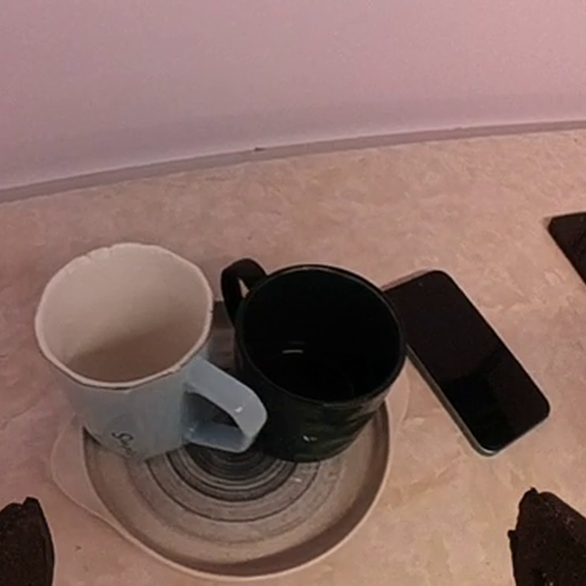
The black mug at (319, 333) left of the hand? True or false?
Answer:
false
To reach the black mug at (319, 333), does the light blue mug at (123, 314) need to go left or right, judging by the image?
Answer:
right
